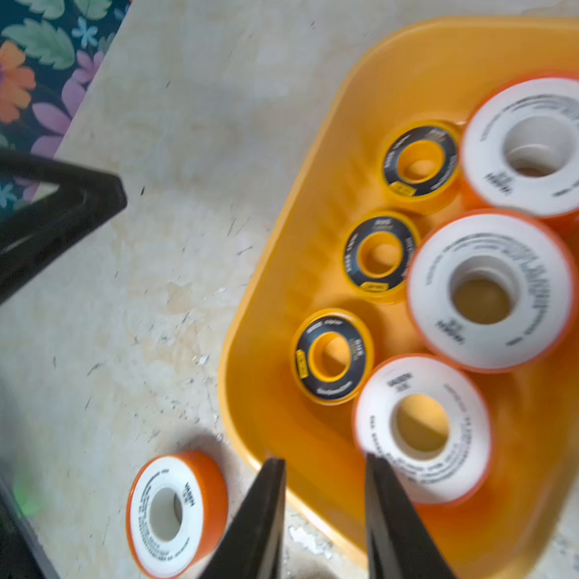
Prompt: Judged from the camera's view, is the sentence 'the white-faced orange roll at pixel <547, 138> is not on the gripper's right' true or false?
A: true
B: false
Response: B

Prompt: If the robot pushed the white-faced orange roll at pixel <547, 138> sideways toward the white roll at pixel <442, 474>, would it push to the left or right, as seen by the camera?
A: left
B: right
Response: A

Prompt: If the shallow yellow-orange plastic storage box at pixel <435, 68> were pushed directly toward the centre of the photo, which way would it move in the image, right or left?
A: left
B: right
Response: A

Prompt: Which edge of the white roll at pixel <442, 474>, left or right as the camera sees it, should a person grab to hold it at the end farthest from the gripper?
A: right
B: left
Response: A

